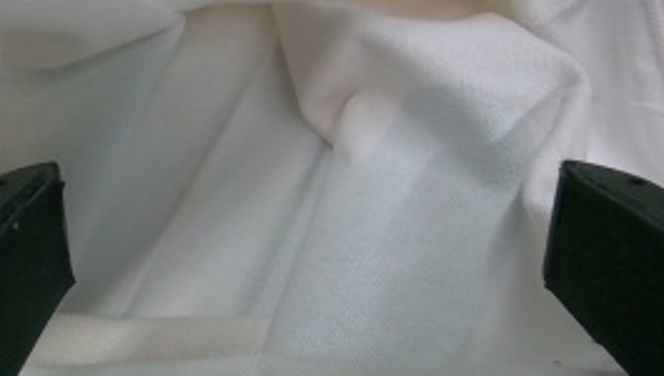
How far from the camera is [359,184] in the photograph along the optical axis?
0.580ft

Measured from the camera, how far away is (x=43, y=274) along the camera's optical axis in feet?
0.27

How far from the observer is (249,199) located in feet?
0.59

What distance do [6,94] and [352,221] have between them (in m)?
0.11

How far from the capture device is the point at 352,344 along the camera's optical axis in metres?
0.14

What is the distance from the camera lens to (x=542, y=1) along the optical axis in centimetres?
19.9

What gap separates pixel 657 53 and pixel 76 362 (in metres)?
0.21

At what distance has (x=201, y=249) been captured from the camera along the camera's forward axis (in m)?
0.17

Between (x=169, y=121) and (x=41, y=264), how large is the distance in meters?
0.10

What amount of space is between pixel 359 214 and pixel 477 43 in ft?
0.21

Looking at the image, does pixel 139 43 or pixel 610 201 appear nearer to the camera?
pixel 610 201

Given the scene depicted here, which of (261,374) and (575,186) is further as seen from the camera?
(261,374)

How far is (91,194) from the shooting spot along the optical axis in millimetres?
155

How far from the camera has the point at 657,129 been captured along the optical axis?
8.05 inches

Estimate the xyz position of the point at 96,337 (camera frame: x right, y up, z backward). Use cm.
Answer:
(-6.4, -4.0, -14.2)

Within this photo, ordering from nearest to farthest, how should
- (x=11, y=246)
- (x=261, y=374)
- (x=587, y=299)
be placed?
(x=11, y=246) < (x=587, y=299) < (x=261, y=374)

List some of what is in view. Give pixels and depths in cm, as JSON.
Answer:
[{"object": "crumpled fabric", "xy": [324, 101], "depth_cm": 19.5}]

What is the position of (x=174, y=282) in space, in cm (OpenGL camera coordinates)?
(-4.9, -2.9, -16.4)
